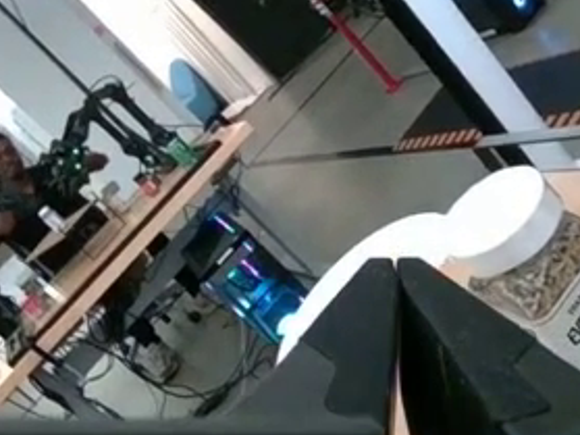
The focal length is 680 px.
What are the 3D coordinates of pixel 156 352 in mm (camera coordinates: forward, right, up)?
(3456, -652, -667)

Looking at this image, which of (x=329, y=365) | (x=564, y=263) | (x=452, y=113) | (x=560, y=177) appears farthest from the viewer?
(x=452, y=113)

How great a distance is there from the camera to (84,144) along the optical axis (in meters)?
2.87

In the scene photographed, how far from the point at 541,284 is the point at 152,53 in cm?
474.4

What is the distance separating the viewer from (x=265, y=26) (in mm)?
4852

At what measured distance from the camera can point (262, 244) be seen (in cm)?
255.6

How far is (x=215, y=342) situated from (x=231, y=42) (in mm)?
2437

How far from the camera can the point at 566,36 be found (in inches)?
115.28

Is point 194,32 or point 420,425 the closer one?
point 420,425

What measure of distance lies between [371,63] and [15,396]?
111.61 inches

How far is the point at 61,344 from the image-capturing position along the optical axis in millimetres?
2278

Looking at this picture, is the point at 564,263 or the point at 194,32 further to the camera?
the point at 194,32

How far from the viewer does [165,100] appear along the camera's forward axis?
15.680 feet

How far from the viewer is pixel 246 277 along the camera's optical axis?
2.52 metres

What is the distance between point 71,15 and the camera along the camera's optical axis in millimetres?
4457

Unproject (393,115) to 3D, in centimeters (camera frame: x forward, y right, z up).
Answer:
(378.8, 59.9, 58.3)

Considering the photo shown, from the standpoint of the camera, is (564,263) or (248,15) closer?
(564,263)

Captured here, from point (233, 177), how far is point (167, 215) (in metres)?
0.54

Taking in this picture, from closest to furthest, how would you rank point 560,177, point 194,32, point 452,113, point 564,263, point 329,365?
1. point 329,365
2. point 564,263
3. point 560,177
4. point 452,113
5. point 194,32

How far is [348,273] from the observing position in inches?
47.60

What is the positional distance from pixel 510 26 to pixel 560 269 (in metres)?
3.46

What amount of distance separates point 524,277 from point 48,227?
2.79 metres

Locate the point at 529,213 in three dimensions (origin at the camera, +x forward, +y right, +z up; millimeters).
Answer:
(219, 80, 1)
